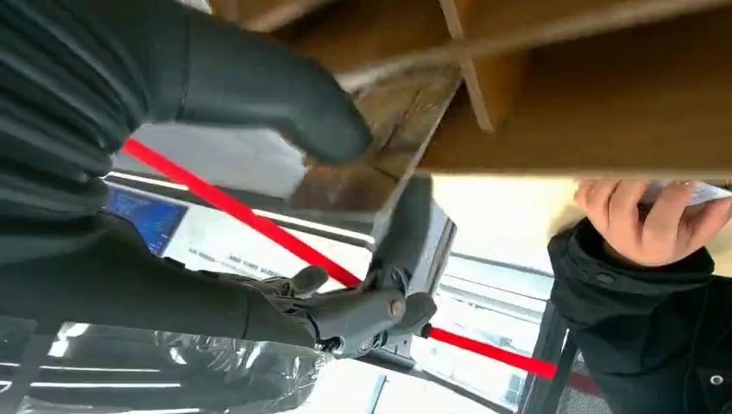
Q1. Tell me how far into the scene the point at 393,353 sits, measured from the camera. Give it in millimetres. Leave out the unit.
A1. 1216

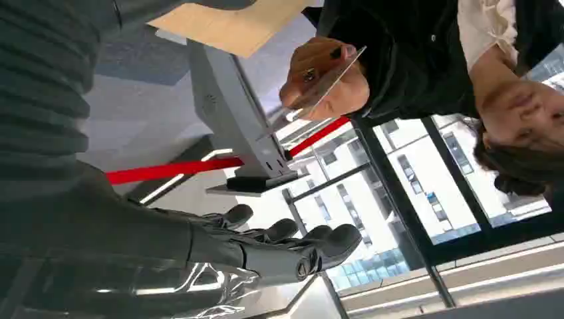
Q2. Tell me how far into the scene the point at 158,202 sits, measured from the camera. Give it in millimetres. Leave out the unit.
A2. 3912

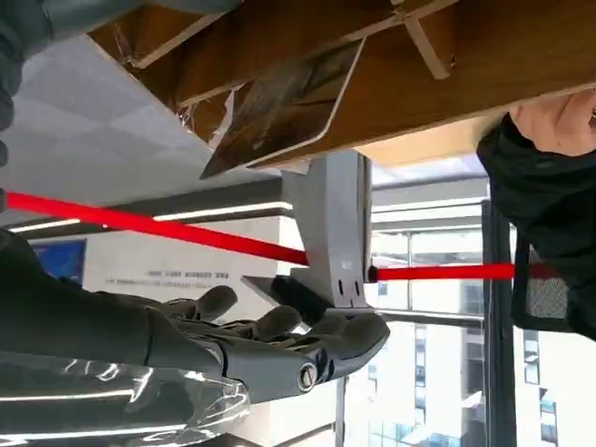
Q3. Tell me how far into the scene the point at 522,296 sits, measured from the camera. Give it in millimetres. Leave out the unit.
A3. 919

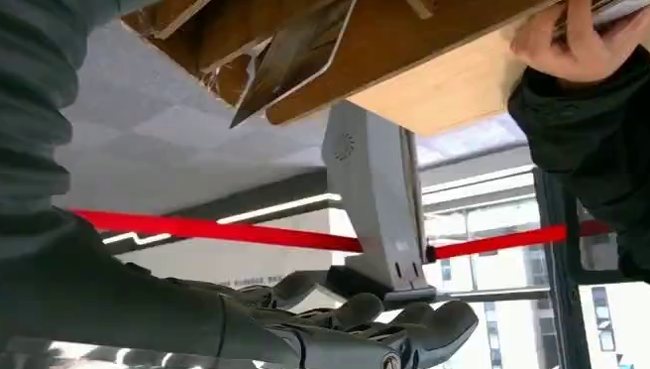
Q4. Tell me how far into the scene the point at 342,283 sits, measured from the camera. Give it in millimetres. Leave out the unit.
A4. 1266

